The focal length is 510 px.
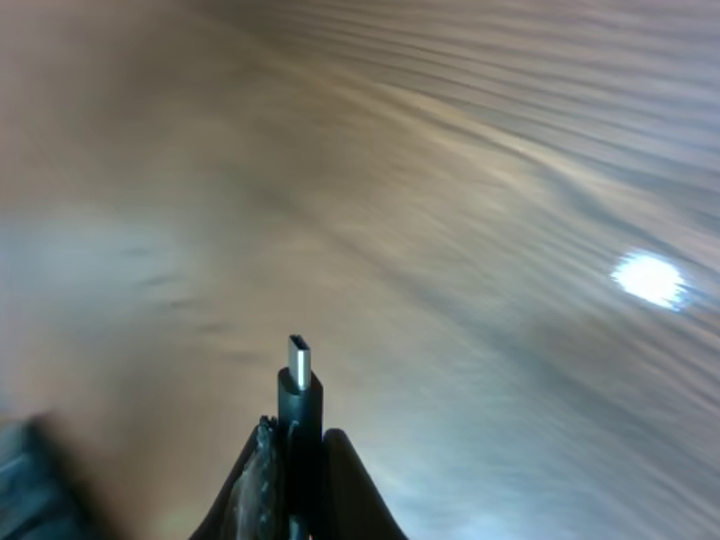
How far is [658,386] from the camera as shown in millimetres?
186

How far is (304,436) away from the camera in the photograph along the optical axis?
3.39 inches

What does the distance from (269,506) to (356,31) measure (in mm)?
228

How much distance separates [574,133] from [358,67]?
103 millimetres

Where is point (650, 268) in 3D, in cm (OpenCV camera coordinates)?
(10.1, -0.1, 18.5)

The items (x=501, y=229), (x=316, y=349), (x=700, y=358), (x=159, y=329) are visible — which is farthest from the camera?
(x=159, y=329)

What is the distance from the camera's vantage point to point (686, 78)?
0.177m

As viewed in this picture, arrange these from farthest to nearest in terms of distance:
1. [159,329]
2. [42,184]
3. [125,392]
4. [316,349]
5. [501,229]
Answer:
[42,184] > [125,392] > [159,329] > [316,349] > [501,229]

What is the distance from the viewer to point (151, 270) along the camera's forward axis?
0.330 m

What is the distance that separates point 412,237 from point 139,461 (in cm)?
26.3

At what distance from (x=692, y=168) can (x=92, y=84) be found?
0.373m

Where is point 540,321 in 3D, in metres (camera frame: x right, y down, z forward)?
(0.070, 0.020, 0.205)

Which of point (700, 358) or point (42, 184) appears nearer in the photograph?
point (700, 358)

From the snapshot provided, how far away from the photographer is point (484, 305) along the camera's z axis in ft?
0.708

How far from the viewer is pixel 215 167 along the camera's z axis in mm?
294

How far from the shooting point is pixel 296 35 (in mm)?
258

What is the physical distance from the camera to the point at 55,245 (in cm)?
39.6

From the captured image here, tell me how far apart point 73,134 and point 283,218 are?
8.82 inches

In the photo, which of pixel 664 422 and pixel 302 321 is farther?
pixel 302 321

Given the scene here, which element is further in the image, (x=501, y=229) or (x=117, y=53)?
(x=117, y=53)

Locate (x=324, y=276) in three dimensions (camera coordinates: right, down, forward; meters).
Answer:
(-0.019, 0.003, 0.257)

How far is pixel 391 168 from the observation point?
0.235 metres

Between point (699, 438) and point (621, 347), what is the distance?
3.7 cm
